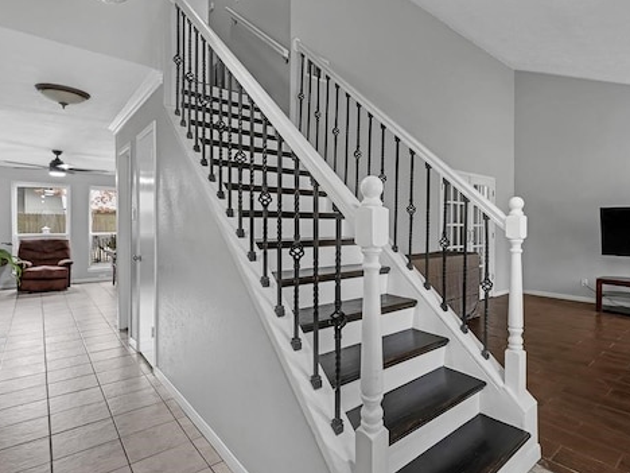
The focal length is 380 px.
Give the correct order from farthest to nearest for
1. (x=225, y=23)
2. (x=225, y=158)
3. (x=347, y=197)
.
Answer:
(x=225, y=23) → (x=225, y=158) → (x=347, y=197)

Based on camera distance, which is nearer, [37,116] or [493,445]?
[493,445]

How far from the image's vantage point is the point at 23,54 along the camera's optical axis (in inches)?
115

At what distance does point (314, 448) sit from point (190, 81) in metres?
2.25

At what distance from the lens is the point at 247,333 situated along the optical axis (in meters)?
1.88

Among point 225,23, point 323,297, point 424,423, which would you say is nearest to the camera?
point 424,423

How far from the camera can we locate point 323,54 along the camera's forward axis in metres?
3.73

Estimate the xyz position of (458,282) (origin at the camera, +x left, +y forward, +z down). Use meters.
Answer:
(-1.63, 4.11, 0.51)

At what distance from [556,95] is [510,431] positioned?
19.1 ft

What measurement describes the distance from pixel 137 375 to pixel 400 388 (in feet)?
8.23

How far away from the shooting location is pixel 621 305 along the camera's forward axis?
5042 mm

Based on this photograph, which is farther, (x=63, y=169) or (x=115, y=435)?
(x=63, y=169)

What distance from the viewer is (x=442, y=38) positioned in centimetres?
482

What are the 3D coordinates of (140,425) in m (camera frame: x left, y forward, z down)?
(1.11, 2.62, 1.22)

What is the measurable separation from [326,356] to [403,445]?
19.7 inches

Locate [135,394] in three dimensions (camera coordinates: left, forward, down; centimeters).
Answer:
(134, 308, 120)

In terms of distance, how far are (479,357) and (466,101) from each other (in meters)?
4.33

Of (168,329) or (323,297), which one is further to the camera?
(168,329)

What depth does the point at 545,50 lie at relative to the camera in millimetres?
4508

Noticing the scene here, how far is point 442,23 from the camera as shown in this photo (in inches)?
189

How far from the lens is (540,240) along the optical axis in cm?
593

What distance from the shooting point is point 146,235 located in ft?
11.9

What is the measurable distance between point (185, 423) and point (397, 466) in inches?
61.3
